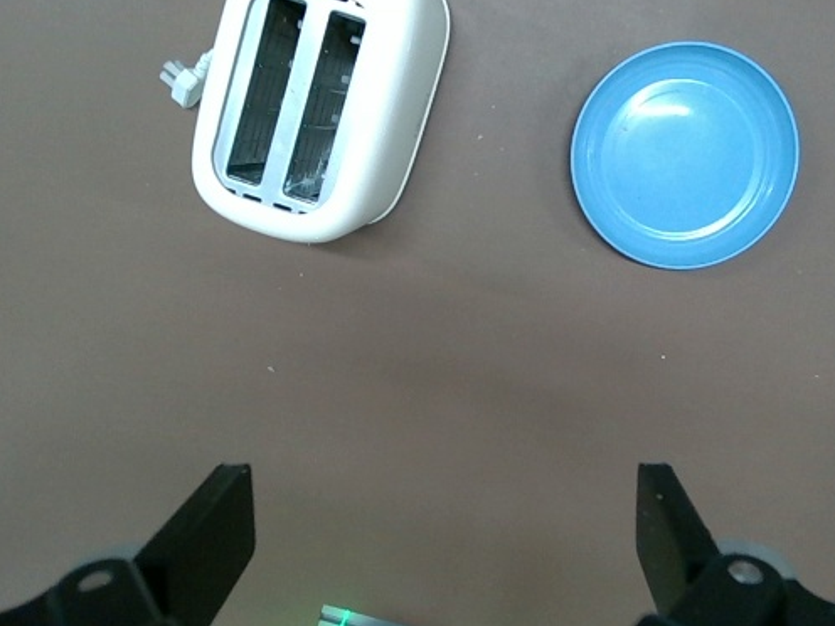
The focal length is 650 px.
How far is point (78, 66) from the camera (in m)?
0.600
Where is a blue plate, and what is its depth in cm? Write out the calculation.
Location: (687, 147)
Endpoints: (571, 155), (798, 155)
Span in the image = 798 - 571 = 227 px
Actual span ~ 19.7 cm
Depth = focal length * actual span / span in the image = 650 * 19.7 / 227 = 56.4 cm
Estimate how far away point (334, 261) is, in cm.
61.8
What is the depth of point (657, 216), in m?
0.588
